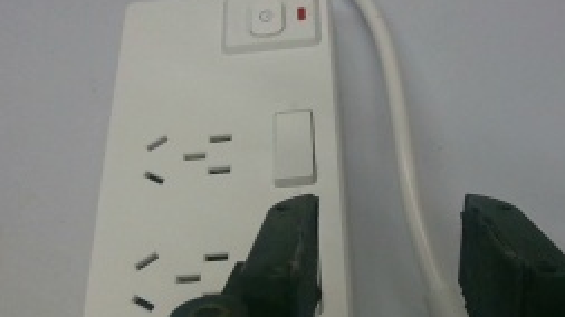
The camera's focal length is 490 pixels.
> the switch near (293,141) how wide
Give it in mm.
Roughly 13 mm.
